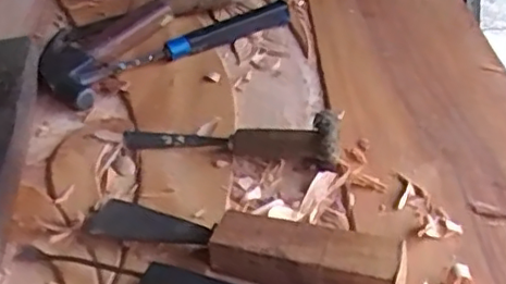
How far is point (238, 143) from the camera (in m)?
0.526
